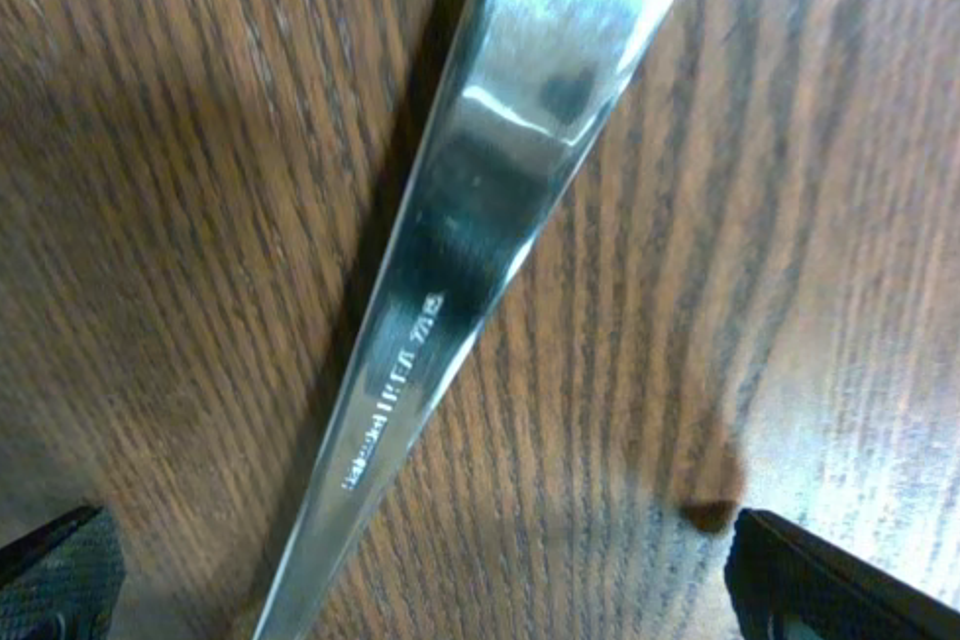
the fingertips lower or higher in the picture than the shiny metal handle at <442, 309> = lower
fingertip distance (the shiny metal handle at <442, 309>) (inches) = 1.5
